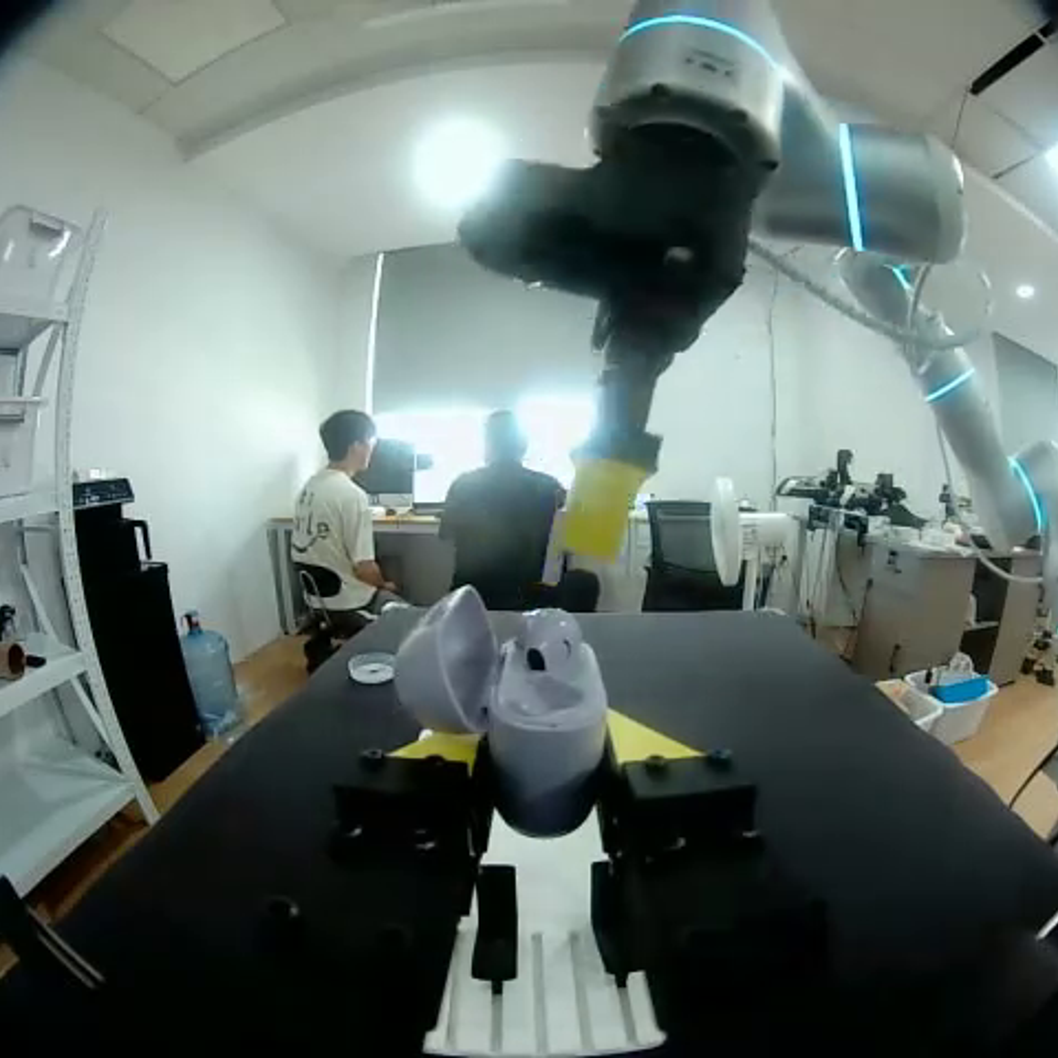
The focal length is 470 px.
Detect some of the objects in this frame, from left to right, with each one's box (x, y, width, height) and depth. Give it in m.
blue water bottle: [181, 611, 61, 125]; 1.354 m
black office chair: [295, 562, 78, 112]; 1.718 m
computer monitor: [357, 439, 60, 68]; 2.475 m
black office chair: [641, 500, 102, 113]; 1.787 m

